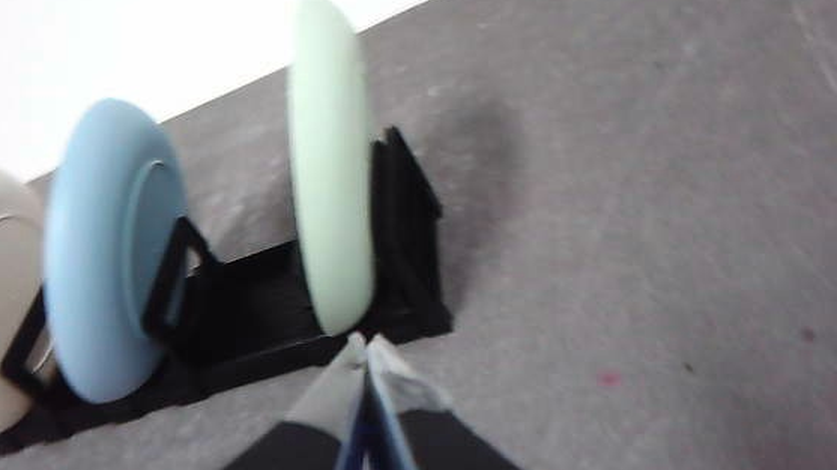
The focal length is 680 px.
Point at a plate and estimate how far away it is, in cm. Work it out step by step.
Location: (117, 200)
Opposite edges: (86, 400), (133, 107)
Span in the image = sqrt((133 - 86)^2 + (400 - 107)^2) = 297 px
Physical span ≈ 18.2 cm
Distance from the camera = focal length * physical span / span in the image = 680 * 18.2 / 297 = 41.7 cm
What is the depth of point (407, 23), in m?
0.726
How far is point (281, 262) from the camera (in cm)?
51.3
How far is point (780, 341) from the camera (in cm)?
30.9
